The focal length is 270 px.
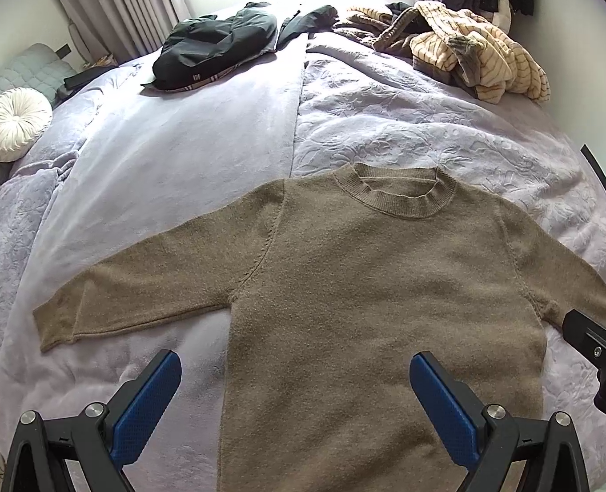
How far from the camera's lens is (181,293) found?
30.2cm

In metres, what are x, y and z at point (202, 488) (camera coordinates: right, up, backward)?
(-0.105, -0.254, -0.190)

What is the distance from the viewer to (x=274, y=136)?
422 mm

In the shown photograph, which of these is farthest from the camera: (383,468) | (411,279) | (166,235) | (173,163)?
(173,163)

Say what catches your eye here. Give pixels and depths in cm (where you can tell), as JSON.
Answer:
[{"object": "brown knit sweater", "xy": [371, 307], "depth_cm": 28.0}, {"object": "dark jacket", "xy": [216, 50], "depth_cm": 53.8}, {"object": "round white cushion", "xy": [14, 123]}]

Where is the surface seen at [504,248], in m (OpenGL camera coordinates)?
(0.269, 0.004, -0.294)

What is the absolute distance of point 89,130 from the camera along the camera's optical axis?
0.580 m

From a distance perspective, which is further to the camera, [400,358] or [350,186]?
[350,186]

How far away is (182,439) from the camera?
22.0cm

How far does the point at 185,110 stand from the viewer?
486 millimetres

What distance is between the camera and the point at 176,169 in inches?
15.93

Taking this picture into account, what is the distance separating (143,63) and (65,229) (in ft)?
3.009

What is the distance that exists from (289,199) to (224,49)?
1.628 ft

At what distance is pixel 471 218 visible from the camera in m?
0.321

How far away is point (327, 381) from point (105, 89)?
1.229 m

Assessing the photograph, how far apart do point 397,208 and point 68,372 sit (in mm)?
519

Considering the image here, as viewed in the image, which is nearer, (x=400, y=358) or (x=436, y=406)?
(x=436, y=406)

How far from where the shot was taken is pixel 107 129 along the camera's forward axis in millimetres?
517
